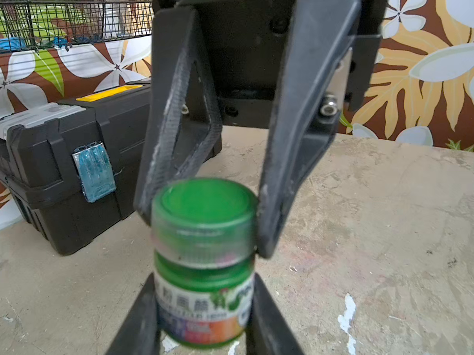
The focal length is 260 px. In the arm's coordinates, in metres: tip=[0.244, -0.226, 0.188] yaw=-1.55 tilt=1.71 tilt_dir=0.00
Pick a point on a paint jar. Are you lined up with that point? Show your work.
Paint jar: at (201, 310)
Going straight down, the gripper lands at: (206, 288)
Gap right in the image ≈ 0.001 m
Gap up in the image ≈ -0.022 m
Image right, in the arm's axes = (cos(yaw), sin(yaw)) = (cos(-1.55), sin(-1.55)) = (0.021, -1.000)
Image up, in the arm's axes = (-sin(yaw), cos(yaw)) = (1.000, 0.021)
Move = gap right · image right + gap up · image up = 0.001 · (0.021, -1.000) + (-0.022) · (1.000, 0.021) = (-0.022, -0.001) m
New position = tip + move = (0.244, -0.226) + (-0.022, -0.001) = (0.222, -0.227) m
Distance to move = √((-0.022)² + (-0.001)²) = 0.022 m
Lined up (within 0.02 m)? 0.022 ≥ 0.02, so no
